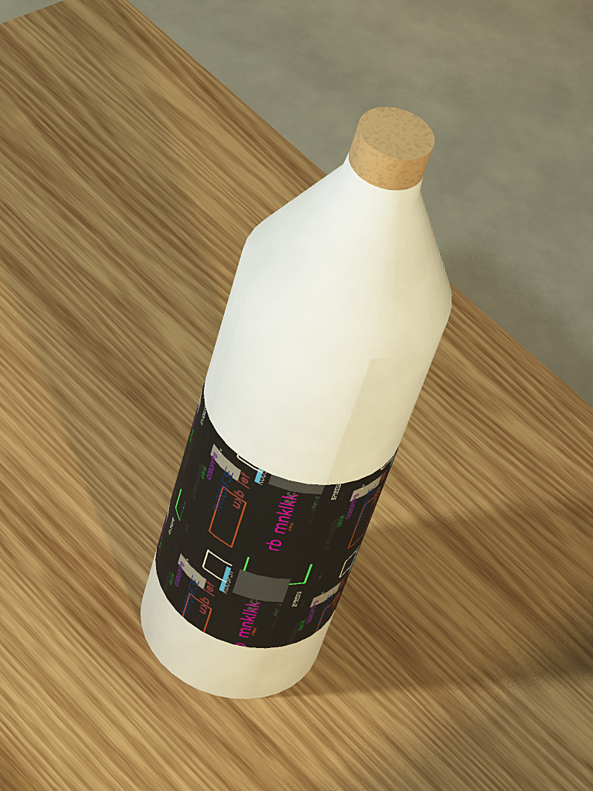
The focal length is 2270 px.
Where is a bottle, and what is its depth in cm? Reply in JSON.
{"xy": [299, 419], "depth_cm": 91.7}
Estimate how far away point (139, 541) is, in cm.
110.5
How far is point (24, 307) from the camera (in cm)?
119.5
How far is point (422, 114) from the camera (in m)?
2.36
